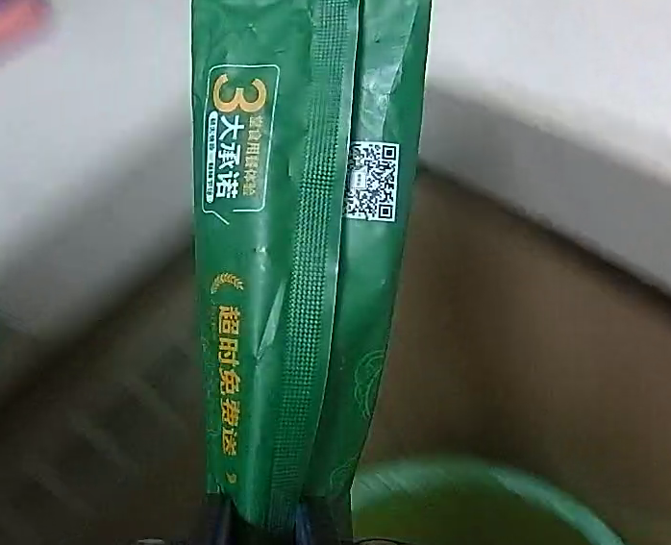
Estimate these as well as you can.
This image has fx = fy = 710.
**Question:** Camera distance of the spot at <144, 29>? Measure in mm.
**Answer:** 390 millimeters.

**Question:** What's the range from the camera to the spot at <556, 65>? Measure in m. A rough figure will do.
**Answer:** 0.24 meters.

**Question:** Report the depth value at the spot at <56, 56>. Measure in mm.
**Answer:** 421 millimeters.

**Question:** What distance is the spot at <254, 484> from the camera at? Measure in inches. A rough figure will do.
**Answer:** 4 inches.

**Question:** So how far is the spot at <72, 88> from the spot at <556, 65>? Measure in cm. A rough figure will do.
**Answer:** 26 centimeters.

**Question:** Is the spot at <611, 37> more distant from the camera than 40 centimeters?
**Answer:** No.

